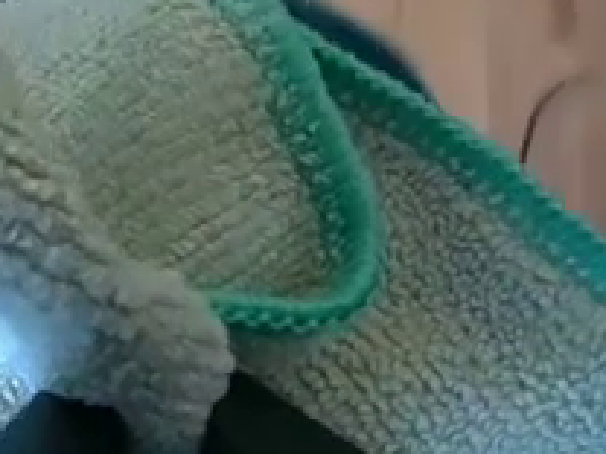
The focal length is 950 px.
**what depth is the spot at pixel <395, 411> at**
12.4 centimeters.

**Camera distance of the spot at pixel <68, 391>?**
9.0 centimeters.

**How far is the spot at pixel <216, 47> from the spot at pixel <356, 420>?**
5.1 centimeters.

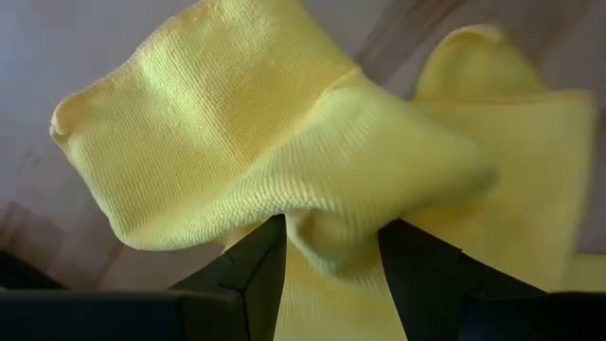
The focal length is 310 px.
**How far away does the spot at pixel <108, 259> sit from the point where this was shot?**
20.1 centimeters.

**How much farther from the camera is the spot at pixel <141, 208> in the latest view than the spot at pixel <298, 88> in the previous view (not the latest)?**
4.5 centimeters.

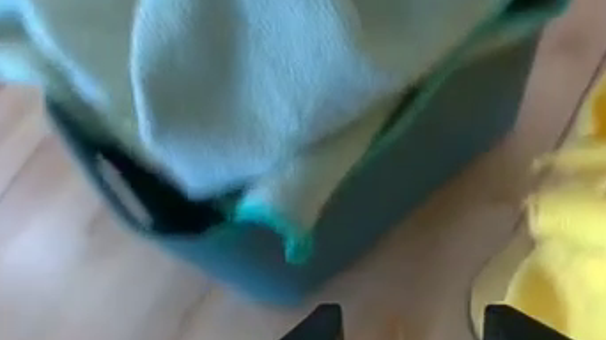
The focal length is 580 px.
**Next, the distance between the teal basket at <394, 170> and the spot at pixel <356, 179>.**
2.8 centimeters.

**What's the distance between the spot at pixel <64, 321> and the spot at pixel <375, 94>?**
28.8 centimeters.

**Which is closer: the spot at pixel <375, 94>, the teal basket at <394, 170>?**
The spot at pixel <375, 94>.

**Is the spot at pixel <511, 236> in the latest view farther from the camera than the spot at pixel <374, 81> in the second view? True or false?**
True.

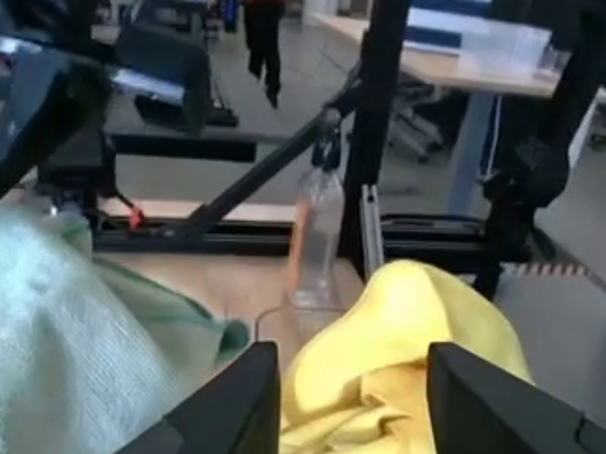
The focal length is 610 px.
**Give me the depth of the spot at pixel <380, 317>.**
36.9 centimeters.

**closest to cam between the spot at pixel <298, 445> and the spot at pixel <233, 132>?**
The spot at pixel <298, 445>.

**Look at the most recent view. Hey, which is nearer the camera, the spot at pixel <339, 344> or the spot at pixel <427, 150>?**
The spot at pixel <339, 344>.

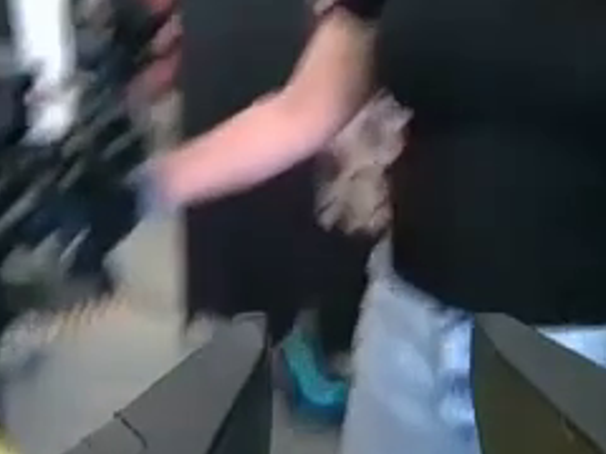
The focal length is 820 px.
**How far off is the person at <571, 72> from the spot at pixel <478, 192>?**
12.0 centimeters.

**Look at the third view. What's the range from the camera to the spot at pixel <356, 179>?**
27.7 centimeters.

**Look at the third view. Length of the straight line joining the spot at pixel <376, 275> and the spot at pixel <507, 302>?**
11.4 centimeters.

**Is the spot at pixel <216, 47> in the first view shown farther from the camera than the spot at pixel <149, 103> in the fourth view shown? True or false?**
False.

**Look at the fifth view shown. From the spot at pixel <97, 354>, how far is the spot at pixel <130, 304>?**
42.6 centimeters.

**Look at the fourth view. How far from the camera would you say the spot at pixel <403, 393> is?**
34.4 centimeters.

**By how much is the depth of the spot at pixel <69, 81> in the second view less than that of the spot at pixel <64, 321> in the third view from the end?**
21.1 centimeters.

